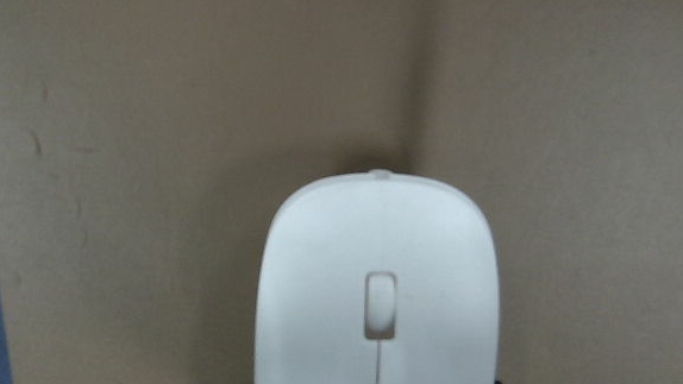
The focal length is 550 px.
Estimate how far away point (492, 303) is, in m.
0.134
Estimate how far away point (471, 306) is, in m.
0.133
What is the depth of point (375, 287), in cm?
13.2
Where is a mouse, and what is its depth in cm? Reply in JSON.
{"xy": [378, 291], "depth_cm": 13.2}
